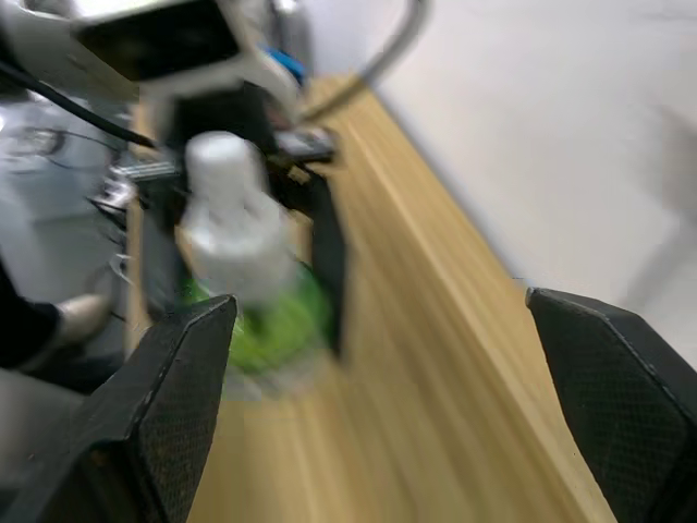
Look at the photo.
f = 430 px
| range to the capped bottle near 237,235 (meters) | 0.12 |
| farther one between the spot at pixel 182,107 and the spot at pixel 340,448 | spot at pixel 340,448 |
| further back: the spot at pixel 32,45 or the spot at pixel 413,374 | spot at pixel 413,374 |
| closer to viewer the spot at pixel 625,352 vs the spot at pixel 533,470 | spot at pixel 625,352 |
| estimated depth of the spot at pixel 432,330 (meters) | 0.33 |
